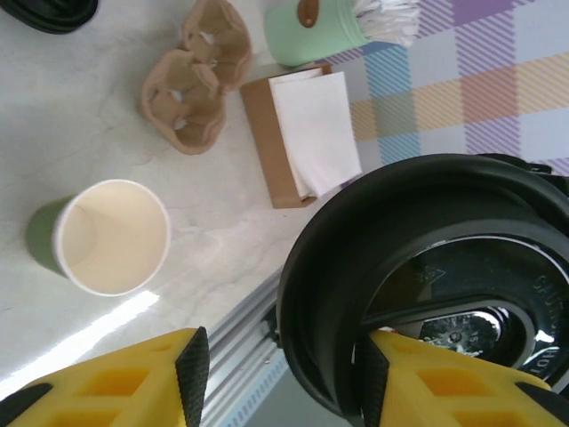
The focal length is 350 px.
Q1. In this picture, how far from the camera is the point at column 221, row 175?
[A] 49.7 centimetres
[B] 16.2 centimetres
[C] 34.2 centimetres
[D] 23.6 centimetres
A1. [A]

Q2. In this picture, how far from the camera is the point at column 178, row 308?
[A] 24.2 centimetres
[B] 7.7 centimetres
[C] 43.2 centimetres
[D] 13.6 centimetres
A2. [C]

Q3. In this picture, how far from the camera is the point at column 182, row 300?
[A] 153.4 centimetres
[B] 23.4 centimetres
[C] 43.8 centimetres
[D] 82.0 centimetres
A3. [C]

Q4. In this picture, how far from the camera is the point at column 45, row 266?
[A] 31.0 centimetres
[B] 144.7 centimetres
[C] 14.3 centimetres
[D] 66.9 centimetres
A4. [A]

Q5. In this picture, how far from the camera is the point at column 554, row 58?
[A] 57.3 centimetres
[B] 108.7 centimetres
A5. [A]

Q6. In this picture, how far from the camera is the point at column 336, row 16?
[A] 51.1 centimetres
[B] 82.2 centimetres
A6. [A]

